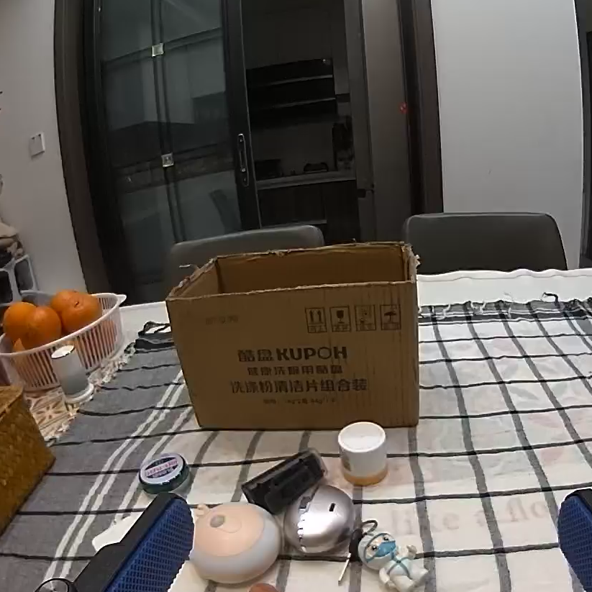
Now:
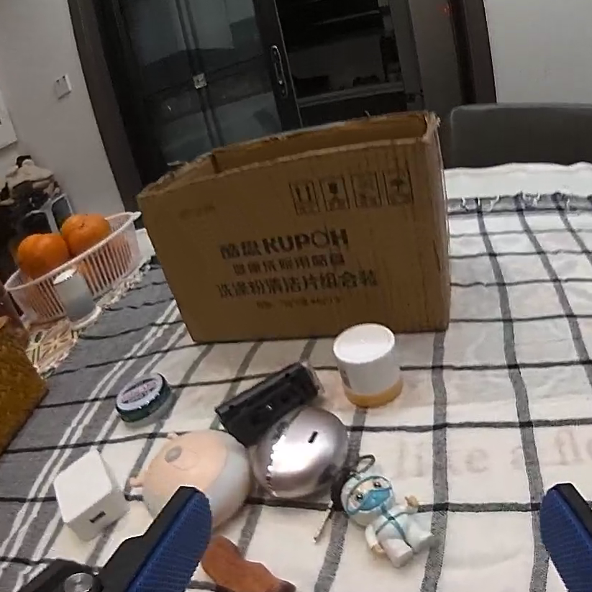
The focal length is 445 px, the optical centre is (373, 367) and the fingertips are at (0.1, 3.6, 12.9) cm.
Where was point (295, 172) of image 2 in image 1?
[310, 299]
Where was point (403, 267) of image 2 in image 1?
[388, 377]
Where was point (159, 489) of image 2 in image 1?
[206, 548]
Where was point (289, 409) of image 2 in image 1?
[308, 487]
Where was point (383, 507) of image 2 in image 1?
[392, 554]
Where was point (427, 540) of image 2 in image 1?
[424, 576]
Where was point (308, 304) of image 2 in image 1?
[308, 403]
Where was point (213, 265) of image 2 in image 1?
[230, 365]
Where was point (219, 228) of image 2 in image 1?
[240, 335]
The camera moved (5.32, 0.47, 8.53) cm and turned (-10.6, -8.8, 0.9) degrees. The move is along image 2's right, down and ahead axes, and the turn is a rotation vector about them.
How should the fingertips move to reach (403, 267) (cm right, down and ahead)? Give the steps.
In image 1: (388, 377)
Lens distortion: small
With the camera's turn undone = (388, 377) rotated by (10.6, 8.8, -0.9) degrees = (458, 293)
Parallax in x = 458 - 403 = 55 px
Pixels from centre = 458 - 373 = 85 px
Depth = (focal length * move right - pixels from centre * move ahead) / parallax = (445 * 5.32 - 85 * 8.53) / 55 = (2367.4 - 725.05) / 55 = 1642.35 / 55 = 29.9 cm
Right of the camera = (x - centre x) * depth / focal length = (403 - 373) * 29.9 / 445 = 2.0 cm
Down from the camera = (y - centre y) * depth / focal length = (267 - 367) * 29.9 / 445 = -6.7 cm
From the fingertips = (right, down, depth) - fingertips = (2.0, -6.7, 29.9) - (0.1, 3.6, 12.9) = (1.9, -10.3, 17.0) cm
Is that point where the fingertips would close? no
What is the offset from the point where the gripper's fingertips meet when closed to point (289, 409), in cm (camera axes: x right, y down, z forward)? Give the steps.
In image 1: (308, 487)
Lens distortion: small
With the camera's turn undone = (308, 487) rotated by (10.6, 8.8, -0.9) degrees = (379, 401)
Parallax in x = 379 - 289 = 90 px
Pixels from centre = 379 - 373 = 6 px
Depth = (focal length * move right - pixels from centre * move ahead) / parallax = (445 * 5.32 - 6 * 8.53) / 90 = (2367.4 - 51.18) / 90 = 2316.22 / 90 = 25.7 cm
Right of the camera = (x - centre x) * depth / focal length = (289 - 373) * 25.7 / 445 = -4.9 cm
Down from the camera = (y - centre y) * depth / focal length = (409 - 367) * 25.7 / 445 = 2.4 cm
From the fingertips = (right, down, depth) - fingertips = (-4.9, 2.4, 25.7) - (0.1, 3.6, 12.9) = (-5.0, -1.2, 12.8) cm
Is that point where the fingertips would close? no
